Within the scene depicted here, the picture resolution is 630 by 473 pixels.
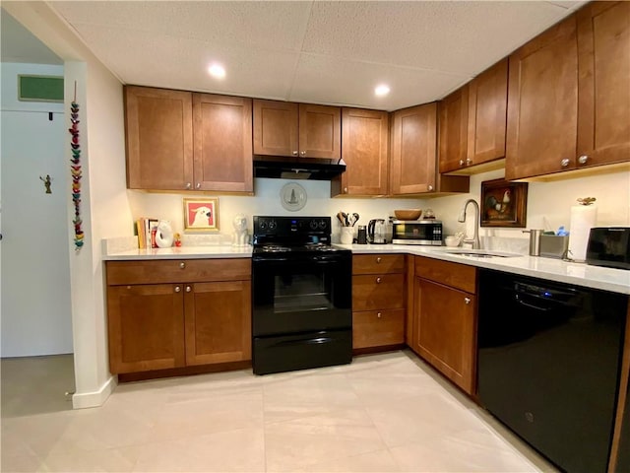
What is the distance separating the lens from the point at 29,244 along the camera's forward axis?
2.22m

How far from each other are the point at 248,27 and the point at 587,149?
1.87m

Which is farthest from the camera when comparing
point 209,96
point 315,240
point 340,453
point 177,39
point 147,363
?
point 315,240

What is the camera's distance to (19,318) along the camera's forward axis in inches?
88.7

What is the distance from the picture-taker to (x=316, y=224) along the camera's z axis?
8.86ft

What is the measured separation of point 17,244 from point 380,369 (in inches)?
122

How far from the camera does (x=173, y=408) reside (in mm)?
1675

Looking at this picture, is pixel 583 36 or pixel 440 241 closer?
pixel 583 36

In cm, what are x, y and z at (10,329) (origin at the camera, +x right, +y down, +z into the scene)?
(-251, 77, 224)

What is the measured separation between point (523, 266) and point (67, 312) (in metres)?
3.33

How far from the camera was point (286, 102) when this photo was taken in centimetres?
240

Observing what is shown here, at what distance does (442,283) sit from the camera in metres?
1.93

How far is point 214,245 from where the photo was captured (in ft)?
8.31

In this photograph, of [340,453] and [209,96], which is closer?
[340,453]

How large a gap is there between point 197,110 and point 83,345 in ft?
6.08

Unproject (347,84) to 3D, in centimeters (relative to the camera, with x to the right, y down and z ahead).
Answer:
(26, -118, 212)

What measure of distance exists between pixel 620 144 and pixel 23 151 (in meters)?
3.84

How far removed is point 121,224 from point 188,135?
860 millimetres

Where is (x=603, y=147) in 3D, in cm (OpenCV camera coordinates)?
(138, -42, 129)

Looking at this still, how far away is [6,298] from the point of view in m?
2.22

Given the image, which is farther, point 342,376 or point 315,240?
point 315,240

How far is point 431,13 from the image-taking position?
4.54 ft

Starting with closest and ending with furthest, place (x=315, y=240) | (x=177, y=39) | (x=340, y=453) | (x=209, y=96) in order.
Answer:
(x=340, y=453)
(x=177, y=39)
(x=209, y=96)
(x=315, y=240)
